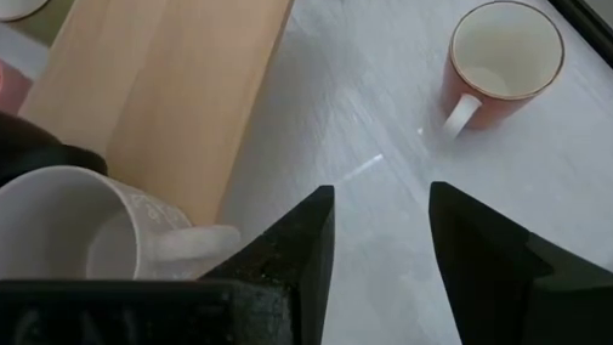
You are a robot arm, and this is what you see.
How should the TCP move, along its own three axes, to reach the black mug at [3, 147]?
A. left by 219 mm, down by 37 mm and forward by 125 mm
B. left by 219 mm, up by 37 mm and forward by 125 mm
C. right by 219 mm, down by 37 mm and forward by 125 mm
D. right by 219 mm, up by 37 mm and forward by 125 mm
A. left by 219 mm, down by 37 mm and forward by 125 mm
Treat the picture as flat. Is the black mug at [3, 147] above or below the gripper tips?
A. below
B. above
B. above
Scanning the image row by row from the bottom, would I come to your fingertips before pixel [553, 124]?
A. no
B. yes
B. yes
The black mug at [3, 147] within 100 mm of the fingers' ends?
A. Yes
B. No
B. No
